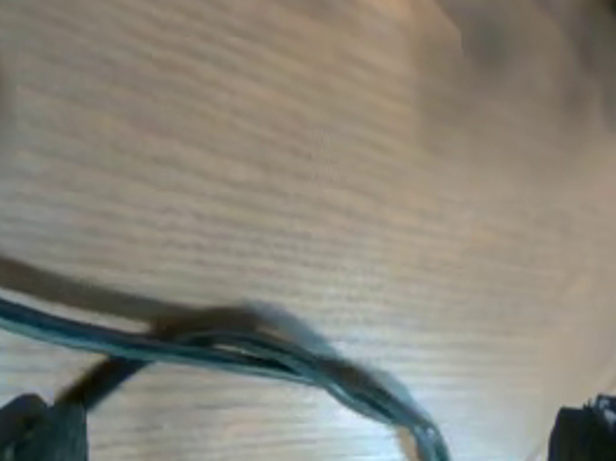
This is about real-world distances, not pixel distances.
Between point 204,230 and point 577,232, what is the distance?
6.34 inches

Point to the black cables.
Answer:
(223, 333)

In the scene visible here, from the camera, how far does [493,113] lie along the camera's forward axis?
0.669ft

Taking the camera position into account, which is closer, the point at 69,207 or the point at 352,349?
the point at 69,207

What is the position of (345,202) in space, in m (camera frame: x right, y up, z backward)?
(0.009, 0.007, -0.180)

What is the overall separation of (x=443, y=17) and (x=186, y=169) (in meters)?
0.073

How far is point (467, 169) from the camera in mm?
208

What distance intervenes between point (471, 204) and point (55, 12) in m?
0.134

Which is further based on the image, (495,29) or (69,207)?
(495,29)

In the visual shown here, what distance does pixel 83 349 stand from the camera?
0.149 metres

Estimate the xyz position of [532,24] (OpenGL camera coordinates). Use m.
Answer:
(0.060, 0.055, -0.199)

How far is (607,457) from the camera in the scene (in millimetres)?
88

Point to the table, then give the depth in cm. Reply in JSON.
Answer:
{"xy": [268, 29], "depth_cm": 14.4}

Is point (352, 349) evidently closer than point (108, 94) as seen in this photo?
No

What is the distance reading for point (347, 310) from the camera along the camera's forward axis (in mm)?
199

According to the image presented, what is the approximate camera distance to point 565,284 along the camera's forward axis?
279 millimetres

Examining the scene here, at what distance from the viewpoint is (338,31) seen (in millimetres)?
155

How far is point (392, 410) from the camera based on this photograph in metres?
0.233
